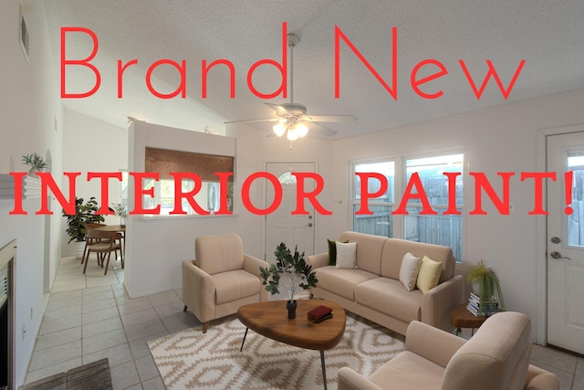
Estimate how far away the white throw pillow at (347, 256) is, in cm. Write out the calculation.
Opposite edges: (347, 242), (347, 268)
Real size ≈ 35.7 cm
Apparent size = 268 − 242 = 26 px
Focal length ≈ 260 px
Depth = focal length × real size / apparent size = 260 × 35.7 / 26 = 357.0 cm
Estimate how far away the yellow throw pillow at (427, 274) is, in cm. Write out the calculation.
Opposite edges: (431, 259), (423, 293)
Real size ≈ 35.1 cm
Apparent size = √((431 − 423)² + (293 − 259)²) = 35 px
Depth = focal length × real size / apparent size = 260 × 35.1 / 35 = 260.7 cm
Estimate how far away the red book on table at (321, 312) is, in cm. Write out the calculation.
Opposite edges: (308, 318), (331, 308)
Real size ≈ 21.1 cm
Apparent size = √((331 − 308)² + (318 − 308)²) = 25 px
Depth = focal length × real size / apparent size = 260 × 21.1 / 25 = 219.4 cm
